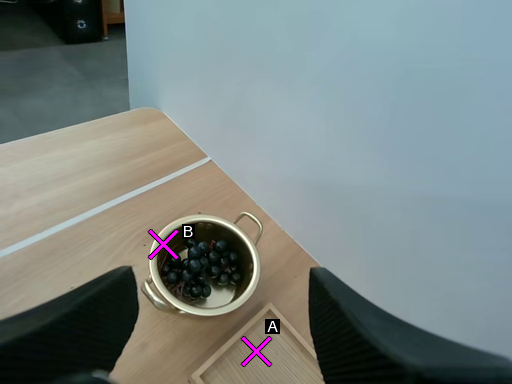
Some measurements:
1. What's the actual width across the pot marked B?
Edge to edge, the pot marked B spans 16.5 cm.
